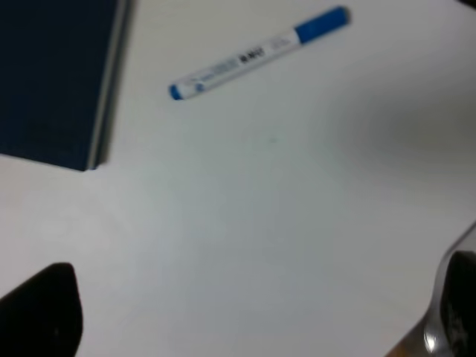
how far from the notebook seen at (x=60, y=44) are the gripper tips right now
306 mm.
